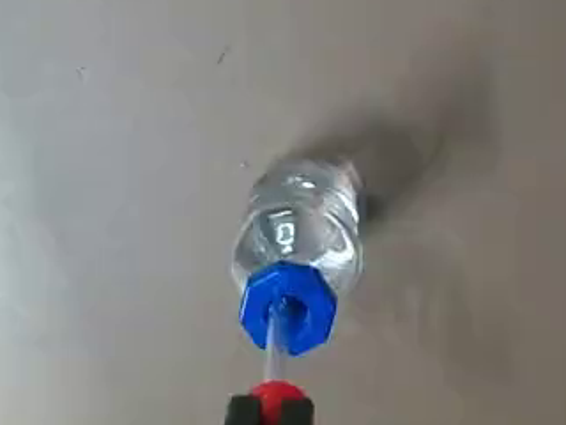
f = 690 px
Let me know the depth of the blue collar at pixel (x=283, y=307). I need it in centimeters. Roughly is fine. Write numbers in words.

Twenty-five centimetres

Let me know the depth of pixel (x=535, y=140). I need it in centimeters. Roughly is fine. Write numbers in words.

Thirty-three centimetres

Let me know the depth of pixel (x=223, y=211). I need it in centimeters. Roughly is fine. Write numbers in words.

Thirty-five centimetres

